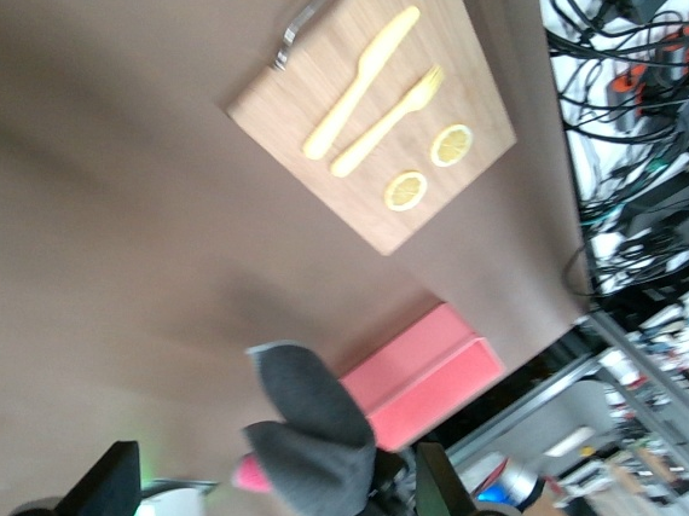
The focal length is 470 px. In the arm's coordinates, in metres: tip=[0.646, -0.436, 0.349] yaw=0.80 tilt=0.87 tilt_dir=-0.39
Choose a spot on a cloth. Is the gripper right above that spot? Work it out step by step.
Cloth: pixel (312, 444)
Going straight down, the gripper lands at: (114, 50)
Gap right in the image ≈ 0.058 m
Gap up in the image ≈ -0.323 m
Image right, in the arm's axes = (cos(yaw), sin(yaw)) = (cos(0.80), sin(0.80)) = (0.697, 0.717)
Image up, in the arm's axes = (-sin(yaw), cos(yaw)) = (-0.717, 0.697)
Move = gap right * image right + gap up * image up = 0.058 * (0.697, 0.717) + (-0.323) * (-0.717, 0.697) = (0.272, -0.184) m
Goal = tip + move = (0.646, -0.436) + (0.272, -0.184) = (0.918, -0.620) m
Distance to move = sqrt(0.272^2 + (-0.184)^2) = 0.328 m
Lined up (within 0.02 m)? 0.328 >= 0.02, so no
